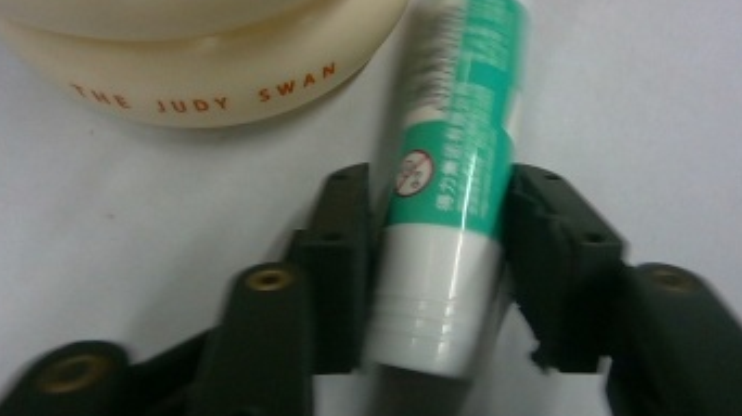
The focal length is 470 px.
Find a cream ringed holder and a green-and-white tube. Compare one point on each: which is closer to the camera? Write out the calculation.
Cream ringed holder: at (187, 27), depth ≈ 7.2 cm
Green-and-white tube: at (454, 165), depth ≈ 9.4 cm
Comparison: 7.2 < 9.4
Closer to the camera: cream ringed holder
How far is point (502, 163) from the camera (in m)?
0.095
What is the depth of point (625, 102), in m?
0.126
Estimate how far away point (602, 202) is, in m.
0.117
